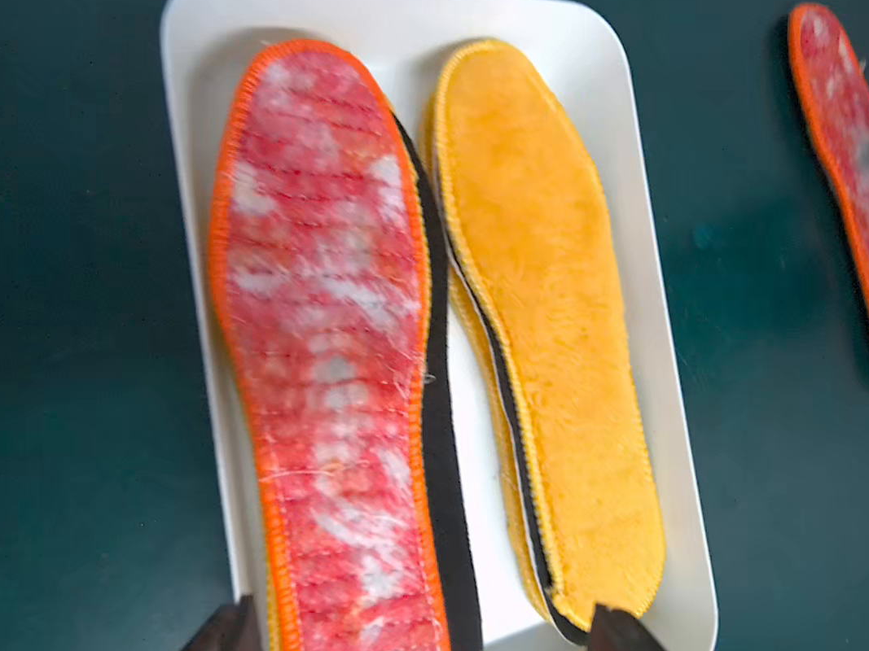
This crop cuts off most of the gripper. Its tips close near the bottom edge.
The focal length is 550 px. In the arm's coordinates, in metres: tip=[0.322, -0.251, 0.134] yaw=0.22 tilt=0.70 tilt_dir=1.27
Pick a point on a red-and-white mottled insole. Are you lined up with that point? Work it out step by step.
Red-and-white mottled insole: pixel (828, 76)
Where the gripper would land if lowered straight down: (328, 538)
Offset right in the image ~ 0.305 m
Offset up in the image ~ 0.223 m
Image right, in the arm's axes = (cos(yaw), sin(yaw)) = (cos(0.22), sin(0.22)) = (0.976, 0.218)
Image up, in the arm's axes = (-sin(yaw), cos(yaw)) = (-0.218, 0.976)
Move = offset right * image right + offset up * image up = 0.305 * (0.976, 0.218) + 0.223 * (-0.218, 0.976) = (0.249, 0.284) m
New position = tip + move = (0.322, -0.251) + (0.249, 0.284) = (0.571, 0.033) m
Length of the move = sqrt(0.249**2 + 0.284**2) = 0.378 m
Lined up (within 0.02 m)? 0.378 >= 0.02, so no
